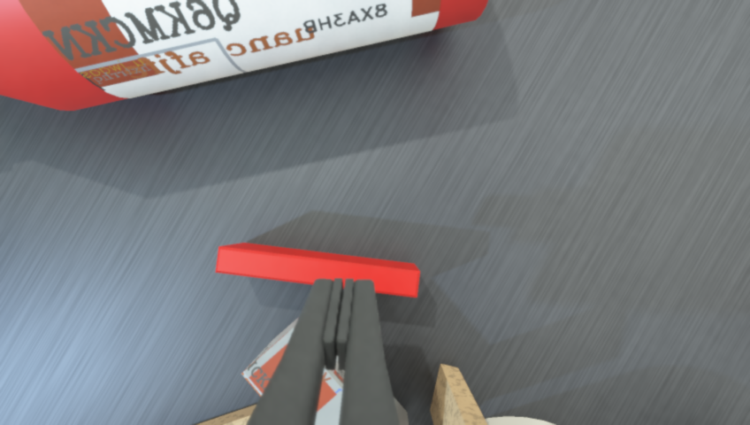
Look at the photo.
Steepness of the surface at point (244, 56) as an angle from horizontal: 85°
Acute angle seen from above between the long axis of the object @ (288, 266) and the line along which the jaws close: 6°
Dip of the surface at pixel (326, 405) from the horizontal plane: 0°
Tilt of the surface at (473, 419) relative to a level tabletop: 90°
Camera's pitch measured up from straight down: 2°
